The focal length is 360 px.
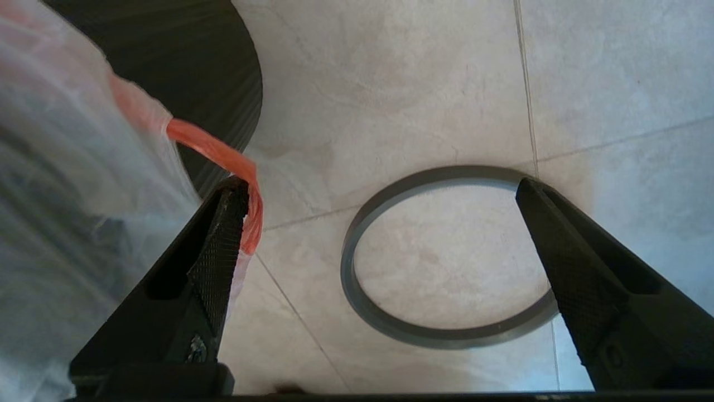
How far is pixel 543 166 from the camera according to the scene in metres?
0.306

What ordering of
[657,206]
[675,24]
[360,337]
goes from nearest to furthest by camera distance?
[675,24] < [657,206] < [360,337]

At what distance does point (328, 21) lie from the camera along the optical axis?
25.5 centimetres

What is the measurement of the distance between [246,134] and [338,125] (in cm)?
7.4

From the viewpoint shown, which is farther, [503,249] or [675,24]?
[503,249]

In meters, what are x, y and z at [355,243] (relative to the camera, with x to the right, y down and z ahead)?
(-0.002, 0.041, 0.355)

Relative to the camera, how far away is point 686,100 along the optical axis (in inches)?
10.48

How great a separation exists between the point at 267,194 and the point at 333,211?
65 millimetres

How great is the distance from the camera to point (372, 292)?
16.27 inches

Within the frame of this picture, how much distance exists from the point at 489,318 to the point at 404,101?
0.298 meters

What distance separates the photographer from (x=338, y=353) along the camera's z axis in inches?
18.82

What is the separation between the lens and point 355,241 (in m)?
0.354

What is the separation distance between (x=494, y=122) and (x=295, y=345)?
1.222 feet

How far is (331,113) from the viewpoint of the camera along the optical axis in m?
0.291

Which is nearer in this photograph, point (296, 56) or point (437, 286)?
point (296, 56)

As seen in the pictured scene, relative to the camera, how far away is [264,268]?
39.8 cm

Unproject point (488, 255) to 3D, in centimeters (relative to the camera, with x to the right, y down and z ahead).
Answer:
(13.6, 5.6, 36.9)
